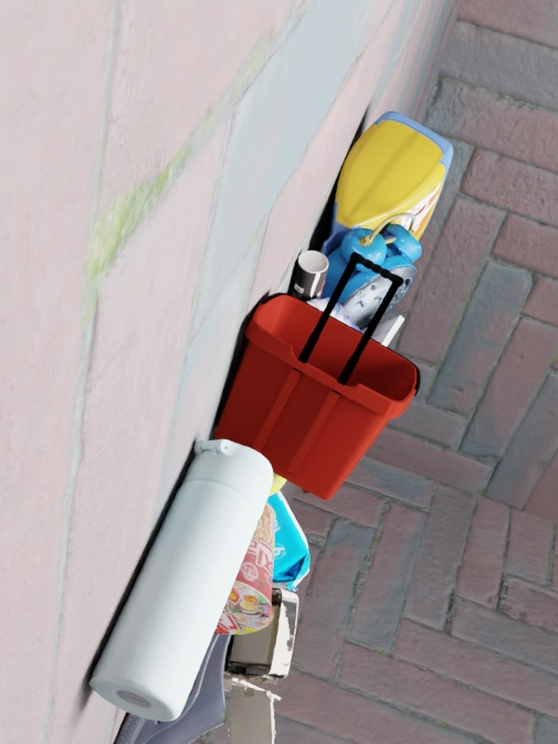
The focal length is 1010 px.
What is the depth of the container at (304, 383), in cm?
82.3
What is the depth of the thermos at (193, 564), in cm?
72.9
